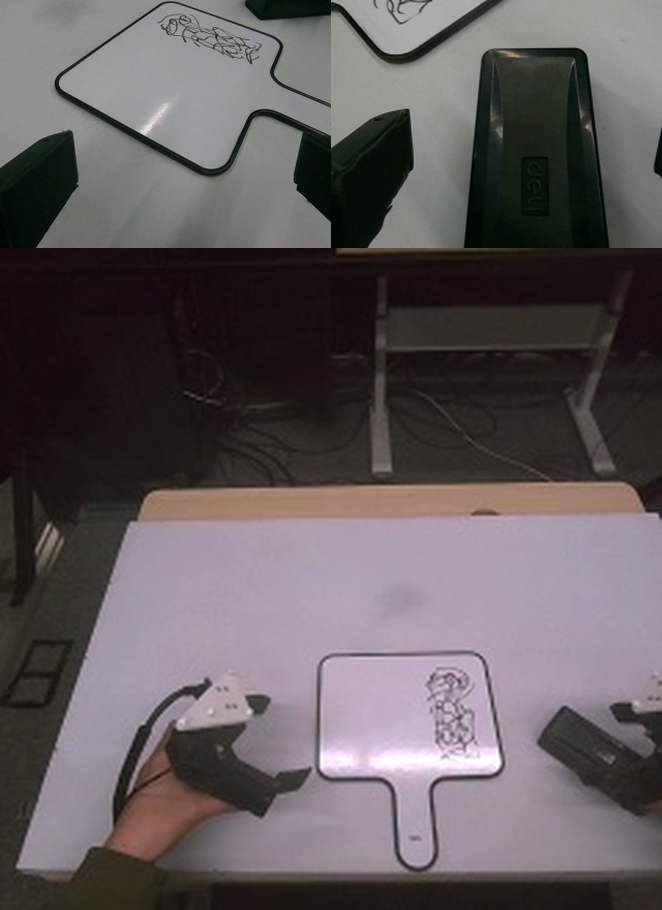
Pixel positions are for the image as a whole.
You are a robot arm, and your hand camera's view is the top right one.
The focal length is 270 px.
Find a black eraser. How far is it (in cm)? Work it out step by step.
Location: (535, 151)
Edge pixels: (473, 148), (597, 148)
Size in the image = 597 - 473 = 124 px
True size ≈ 4.8 cm
Depth = focal length × true size / size in the image = 270 × 4.8 / 124 = 10.5 cm
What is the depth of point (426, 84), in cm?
15.1
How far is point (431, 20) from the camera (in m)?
0.166
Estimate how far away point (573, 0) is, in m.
0.172
